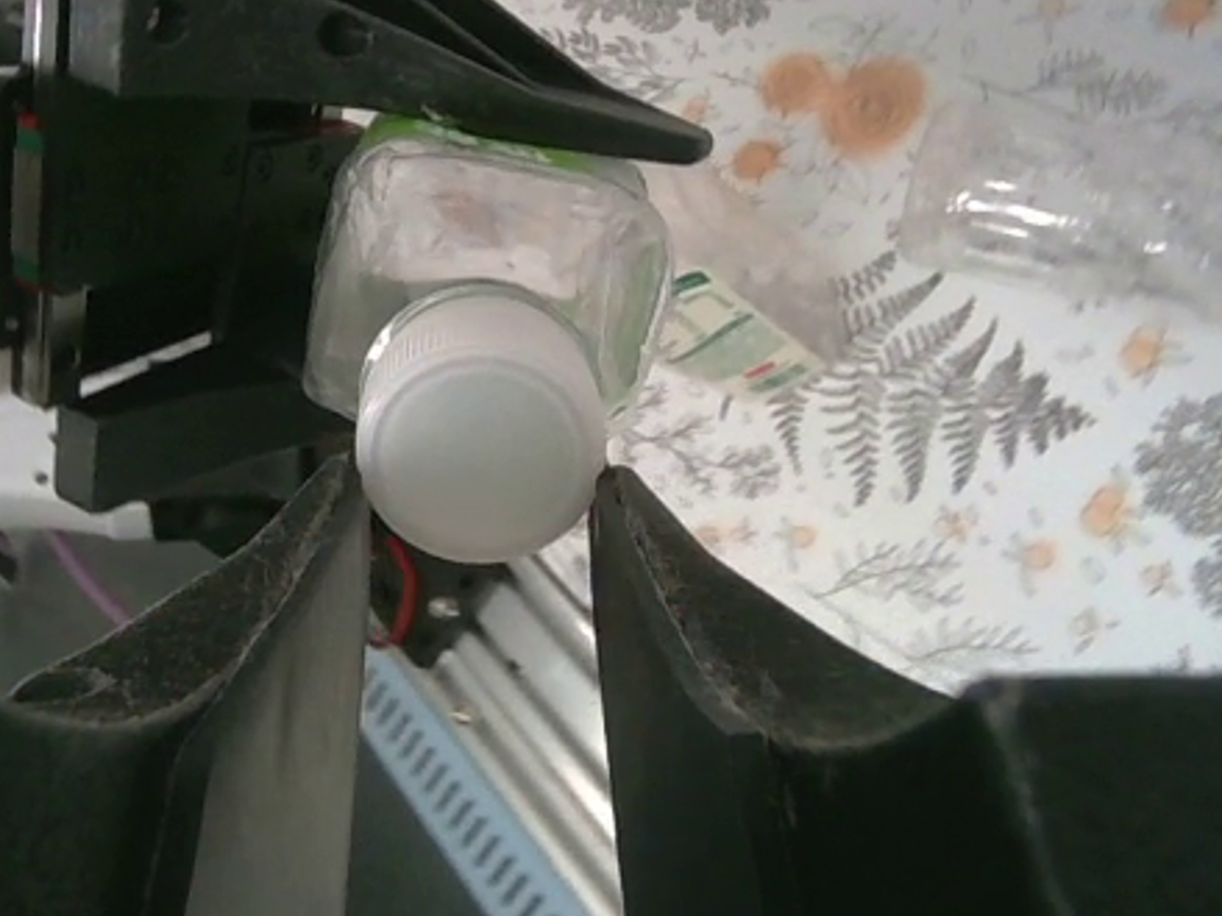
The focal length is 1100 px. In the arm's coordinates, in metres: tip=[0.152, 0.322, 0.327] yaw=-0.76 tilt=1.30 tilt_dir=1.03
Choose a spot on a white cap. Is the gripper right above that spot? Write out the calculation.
White cap: pixel (480, 424)
Spot straight below the gripper: (1042, 643)
Gap right in the picture: about 0.002 m
Gap up in the picture: about 0.007 m
Picture right, in the arm's axes = (cos(yaw), sin(yaw)) = (cos(-0.76), sin(-0.76)) = (0.725, -0.689)
Picture up, in the arm's axes = (-sin(yaw), cos(yaw)) = (0.689, 0.725)
Move = gap right * picture right + gap up * picture up = 0.002 * (0.725, -0.689) + 0.007 * (0.689, 0.725) = (0.006, 0.004) m
Goal = tip + move = (0.152, 0.322) + (0.006, 0.004) = (0.158, 0.326) m
Distance to move = sqrt(0.006^2 + 0.004^2) = 0.007 m
Lined up (within 0.02 m)? 0.007 < 0.02, so yes
